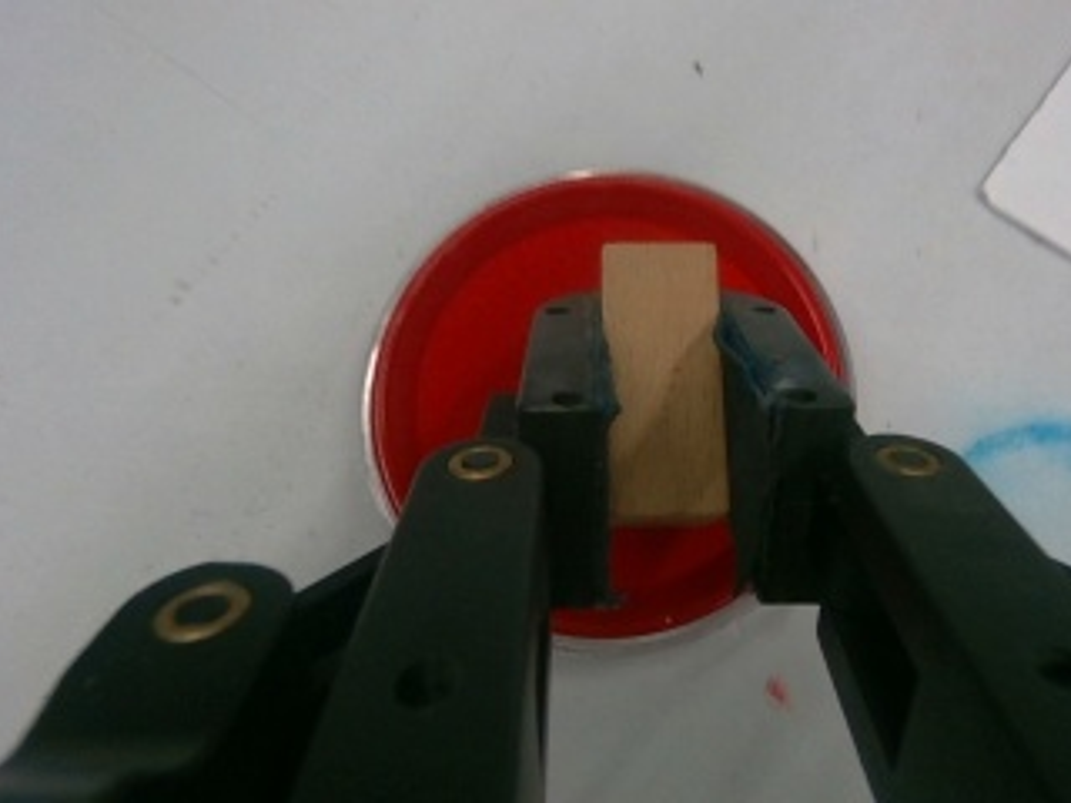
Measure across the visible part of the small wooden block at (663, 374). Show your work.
True size ~ 3.9 cm
Edge pixels: (657, 244), (670, 524)
Apparent size = sqrt((670 - 657)**2 + (524 - 244)**2) = 280 px
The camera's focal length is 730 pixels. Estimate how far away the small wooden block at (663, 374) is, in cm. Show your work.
Depth = focal length * true size / apparent size = 730 * 3.9 / 280 = 10.2 cm
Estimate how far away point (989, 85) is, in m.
0.139
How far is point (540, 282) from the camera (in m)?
0.124
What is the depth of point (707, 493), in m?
0.101
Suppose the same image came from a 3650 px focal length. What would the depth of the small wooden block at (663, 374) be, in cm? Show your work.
Depth = focal length * true size / apparent size = 3650 * 3.9 / 280 = 50.8 cm
